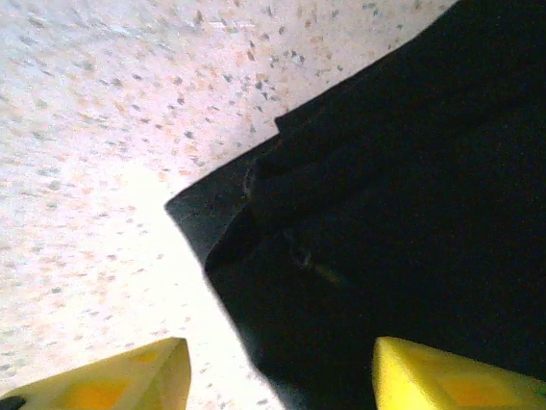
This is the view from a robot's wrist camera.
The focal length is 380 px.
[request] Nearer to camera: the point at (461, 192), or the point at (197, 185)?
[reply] the point at (461, 192)
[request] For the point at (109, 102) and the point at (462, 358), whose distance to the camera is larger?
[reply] the point at (109, 102)
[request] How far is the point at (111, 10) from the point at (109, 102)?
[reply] ~3 cm
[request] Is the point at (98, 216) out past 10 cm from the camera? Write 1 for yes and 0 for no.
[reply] 1
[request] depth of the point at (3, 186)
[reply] ~17 cm
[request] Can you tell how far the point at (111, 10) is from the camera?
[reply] ~14 cm
